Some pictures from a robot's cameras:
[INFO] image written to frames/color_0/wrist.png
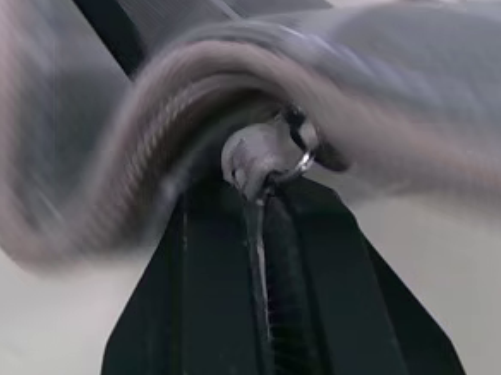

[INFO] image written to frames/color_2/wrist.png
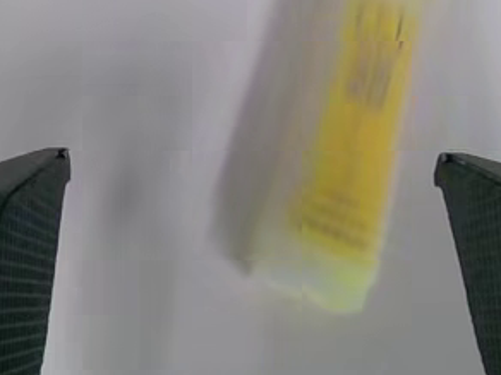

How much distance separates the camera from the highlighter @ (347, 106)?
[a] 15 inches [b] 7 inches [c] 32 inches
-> [b]
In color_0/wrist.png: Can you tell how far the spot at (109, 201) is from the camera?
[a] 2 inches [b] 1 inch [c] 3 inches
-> [c]
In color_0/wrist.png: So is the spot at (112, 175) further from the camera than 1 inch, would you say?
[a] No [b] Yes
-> [b]
